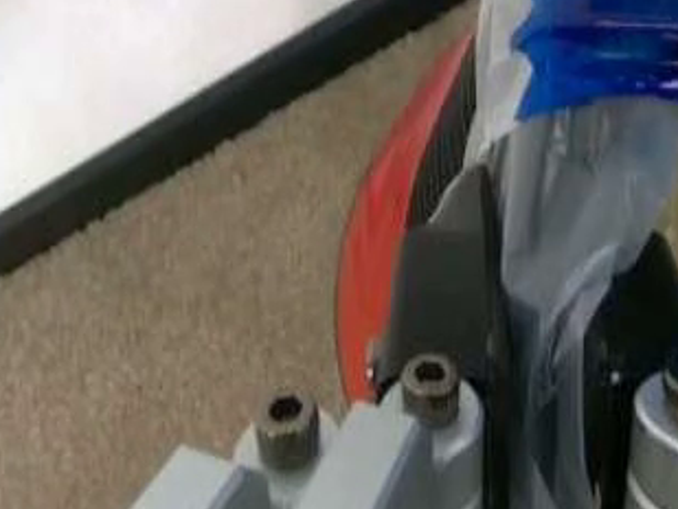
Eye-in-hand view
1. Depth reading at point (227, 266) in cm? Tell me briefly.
Maybe 55.0 centimetres.
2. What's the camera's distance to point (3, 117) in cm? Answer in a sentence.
That's 49.6 centimetres.
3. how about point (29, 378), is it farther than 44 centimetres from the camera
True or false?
true
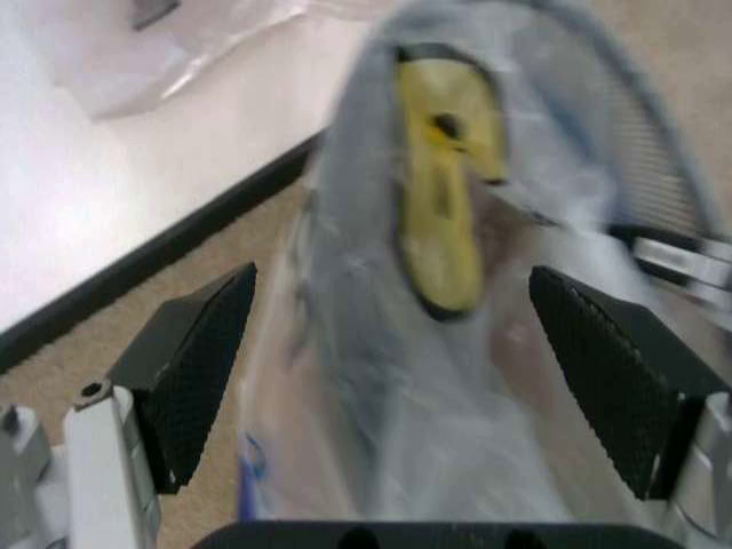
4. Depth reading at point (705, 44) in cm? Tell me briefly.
Maybe 72.0 centimetres.
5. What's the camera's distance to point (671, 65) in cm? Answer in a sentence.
That's 69.7 centimetres.
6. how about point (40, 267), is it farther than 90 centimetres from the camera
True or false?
false
